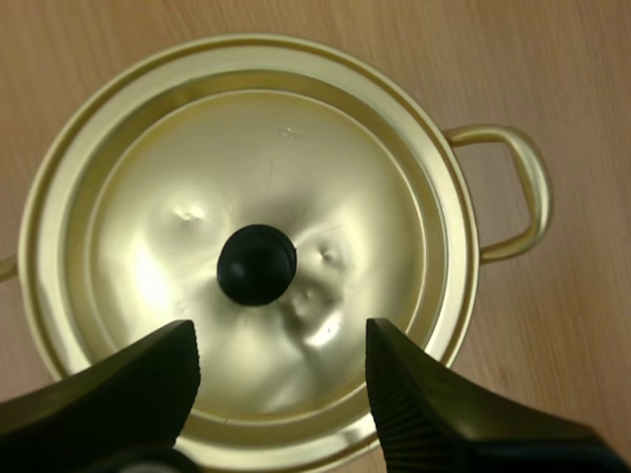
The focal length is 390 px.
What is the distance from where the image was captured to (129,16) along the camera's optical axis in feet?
0.665

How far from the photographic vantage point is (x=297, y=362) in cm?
15.3

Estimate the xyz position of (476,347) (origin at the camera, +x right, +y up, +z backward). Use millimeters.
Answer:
(94, -68, -233)

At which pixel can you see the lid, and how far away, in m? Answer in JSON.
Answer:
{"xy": [267, 159], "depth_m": 0.151}

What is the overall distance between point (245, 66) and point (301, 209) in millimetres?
58

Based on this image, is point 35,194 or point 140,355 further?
point 35,194

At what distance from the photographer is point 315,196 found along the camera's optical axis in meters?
0.153

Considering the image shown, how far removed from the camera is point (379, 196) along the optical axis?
0.155 m

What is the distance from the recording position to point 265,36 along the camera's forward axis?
149mm

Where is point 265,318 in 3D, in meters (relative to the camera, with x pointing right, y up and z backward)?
(-0.022, -0.033, -0.151)

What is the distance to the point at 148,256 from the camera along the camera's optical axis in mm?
150

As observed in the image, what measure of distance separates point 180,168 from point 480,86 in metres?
0.180

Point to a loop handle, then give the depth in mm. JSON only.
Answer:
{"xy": [518, 197], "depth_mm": 233}

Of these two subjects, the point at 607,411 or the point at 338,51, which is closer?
the point at 338,51

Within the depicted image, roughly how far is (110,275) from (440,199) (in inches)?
5.28

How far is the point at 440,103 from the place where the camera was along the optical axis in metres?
0.225

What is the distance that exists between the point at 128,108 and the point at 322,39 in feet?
0.396

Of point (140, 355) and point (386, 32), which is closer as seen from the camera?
point (140, 355)

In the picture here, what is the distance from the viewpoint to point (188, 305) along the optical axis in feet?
0.495
